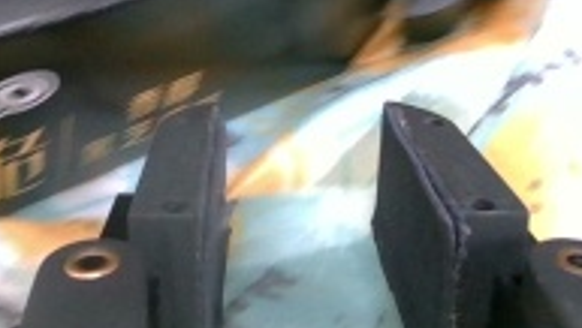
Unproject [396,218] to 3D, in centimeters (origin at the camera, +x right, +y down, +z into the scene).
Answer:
(1.5, 0.7, 9.4)

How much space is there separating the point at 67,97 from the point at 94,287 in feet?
0.238

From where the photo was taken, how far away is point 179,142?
8.8cm

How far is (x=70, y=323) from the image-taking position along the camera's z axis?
59 millimetres

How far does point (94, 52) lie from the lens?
0.122 m

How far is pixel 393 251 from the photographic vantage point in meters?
0.094

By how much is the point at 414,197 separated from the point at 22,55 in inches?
2.79

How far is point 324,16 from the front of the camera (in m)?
0.163

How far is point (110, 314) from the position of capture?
6.1 centimetres

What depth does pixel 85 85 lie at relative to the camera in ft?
0.419

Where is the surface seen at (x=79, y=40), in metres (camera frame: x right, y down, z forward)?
(-0.039, -0.023, 0.117)

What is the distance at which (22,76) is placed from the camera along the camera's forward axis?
11.5 cm

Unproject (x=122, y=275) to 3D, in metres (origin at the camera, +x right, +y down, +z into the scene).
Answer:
(-0.017, 0.011, 0.066)

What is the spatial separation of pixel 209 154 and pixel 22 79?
0.051 metres

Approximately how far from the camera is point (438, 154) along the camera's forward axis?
0.301 feet
